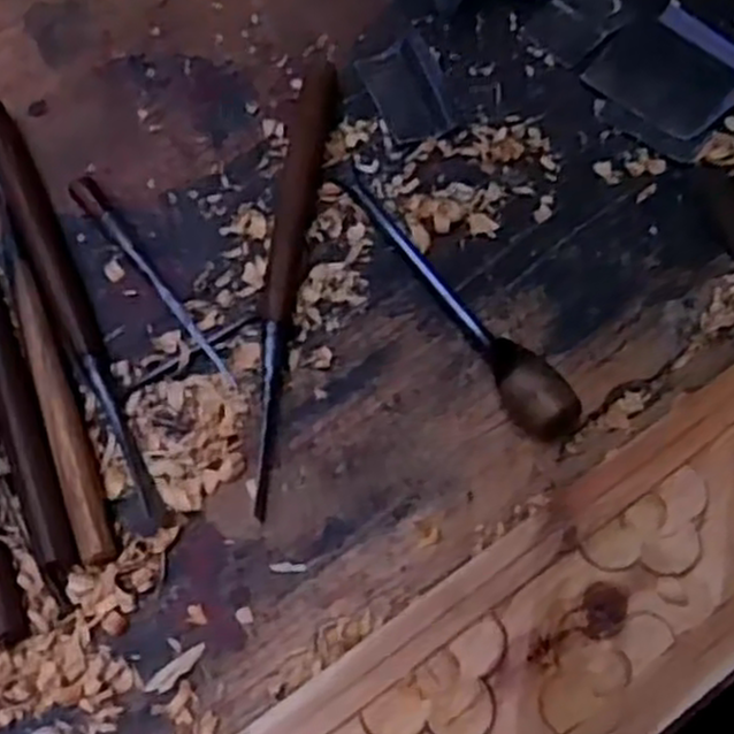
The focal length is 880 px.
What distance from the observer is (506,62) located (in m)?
0.508

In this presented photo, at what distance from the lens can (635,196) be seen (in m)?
0.467

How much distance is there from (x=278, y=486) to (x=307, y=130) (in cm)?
19.1

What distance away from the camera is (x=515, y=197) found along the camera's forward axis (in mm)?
469

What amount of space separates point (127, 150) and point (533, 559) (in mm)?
310

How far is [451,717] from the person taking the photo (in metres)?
0.336

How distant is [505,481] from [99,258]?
0.770 ft

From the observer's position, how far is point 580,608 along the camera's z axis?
1.147ft

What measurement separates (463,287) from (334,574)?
15.7 cm

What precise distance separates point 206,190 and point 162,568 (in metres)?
0.203

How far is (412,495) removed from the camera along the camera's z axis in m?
0.402

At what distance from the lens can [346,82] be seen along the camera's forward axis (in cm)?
49.9

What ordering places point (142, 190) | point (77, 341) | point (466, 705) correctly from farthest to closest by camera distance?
point (142, 190) > point (77, 341) > point (466, 705)

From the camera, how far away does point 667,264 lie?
447 mm

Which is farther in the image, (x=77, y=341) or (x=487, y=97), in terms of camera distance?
(x=487, y=97)

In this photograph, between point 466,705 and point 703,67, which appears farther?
point 703,67

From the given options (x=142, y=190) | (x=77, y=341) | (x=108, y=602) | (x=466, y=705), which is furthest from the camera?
(x=142, y=190)

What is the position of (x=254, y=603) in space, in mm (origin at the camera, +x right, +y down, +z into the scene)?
(-49, 104, 387)

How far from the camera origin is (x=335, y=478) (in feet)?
1.342

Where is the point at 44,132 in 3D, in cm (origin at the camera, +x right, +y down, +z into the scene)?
(-17.6, -12.7, 50.2)

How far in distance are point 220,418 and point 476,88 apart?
0.237 m

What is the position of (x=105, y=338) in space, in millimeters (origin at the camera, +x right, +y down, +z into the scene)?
(-129, -13, 448)

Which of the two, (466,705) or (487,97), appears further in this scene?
(487,97)
